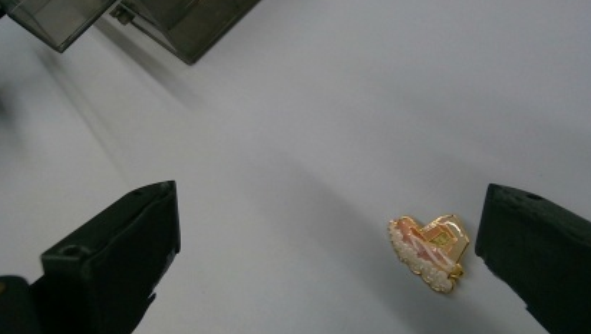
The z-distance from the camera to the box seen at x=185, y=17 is 0.24 meters.
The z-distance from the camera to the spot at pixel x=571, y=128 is 0.15 meters.
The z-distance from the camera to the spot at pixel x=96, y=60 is 0.32 meters.
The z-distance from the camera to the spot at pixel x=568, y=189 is 0.13 meters.
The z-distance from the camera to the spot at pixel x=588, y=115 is 0.15 meters.
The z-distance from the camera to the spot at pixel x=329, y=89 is 0.20 meters.
